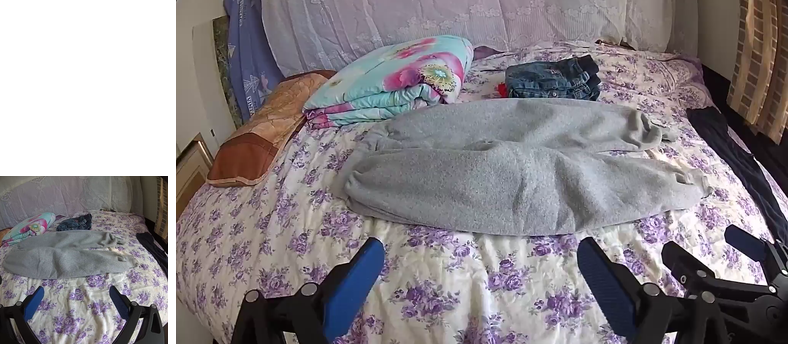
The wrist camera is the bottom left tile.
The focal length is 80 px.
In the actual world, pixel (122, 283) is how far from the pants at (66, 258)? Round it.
22cm
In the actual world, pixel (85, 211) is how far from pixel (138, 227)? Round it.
55cm
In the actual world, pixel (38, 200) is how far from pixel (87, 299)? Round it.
95cm
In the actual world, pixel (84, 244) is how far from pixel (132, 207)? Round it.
80cm
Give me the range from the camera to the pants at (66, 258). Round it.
28cm
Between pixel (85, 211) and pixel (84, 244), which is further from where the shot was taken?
pixel (85, 211)
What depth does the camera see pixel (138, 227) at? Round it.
62cm
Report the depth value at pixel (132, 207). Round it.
65cm
